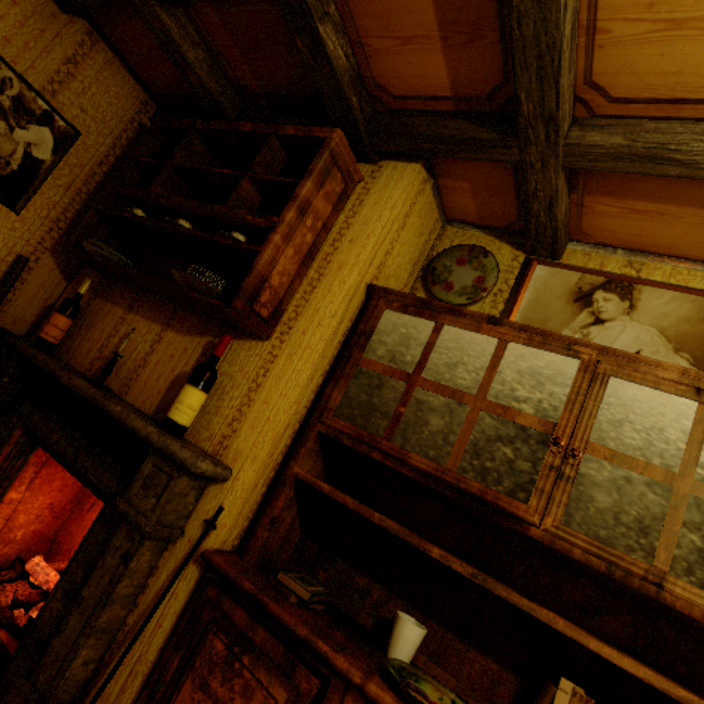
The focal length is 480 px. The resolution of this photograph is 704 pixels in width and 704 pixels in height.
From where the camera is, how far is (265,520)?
1893mm

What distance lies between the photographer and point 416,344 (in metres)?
1.96

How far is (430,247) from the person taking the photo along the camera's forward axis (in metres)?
2.69

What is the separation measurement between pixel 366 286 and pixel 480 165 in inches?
30.4

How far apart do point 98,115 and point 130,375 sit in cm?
160

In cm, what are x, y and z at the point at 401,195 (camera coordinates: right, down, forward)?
(22, -73, 218)

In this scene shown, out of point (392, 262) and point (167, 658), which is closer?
point (167, 658)

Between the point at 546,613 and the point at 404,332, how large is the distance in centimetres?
103

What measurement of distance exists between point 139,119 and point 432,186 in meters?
1.91

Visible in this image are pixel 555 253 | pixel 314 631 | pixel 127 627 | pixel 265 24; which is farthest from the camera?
pixel 555 253

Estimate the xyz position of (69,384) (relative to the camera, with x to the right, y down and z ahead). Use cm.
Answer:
(-130, 15, 209)

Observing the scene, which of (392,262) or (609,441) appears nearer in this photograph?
(609,441)

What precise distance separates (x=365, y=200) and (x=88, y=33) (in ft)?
6.11

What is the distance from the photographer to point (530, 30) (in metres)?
1.40

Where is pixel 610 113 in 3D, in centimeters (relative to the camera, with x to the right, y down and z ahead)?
(90, -84, 170)

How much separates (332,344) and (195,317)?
2.44 ft

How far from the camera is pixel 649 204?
201cm

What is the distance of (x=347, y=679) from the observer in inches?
57.1

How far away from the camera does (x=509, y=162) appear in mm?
1956

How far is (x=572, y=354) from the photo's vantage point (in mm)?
1701

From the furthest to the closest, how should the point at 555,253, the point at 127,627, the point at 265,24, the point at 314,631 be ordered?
1. the point at 555,253
2. the point at 265,24
3. the point at 127,627
4. the point at 314,631

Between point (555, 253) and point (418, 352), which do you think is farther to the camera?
point (555, 253)

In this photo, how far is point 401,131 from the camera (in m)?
2.05
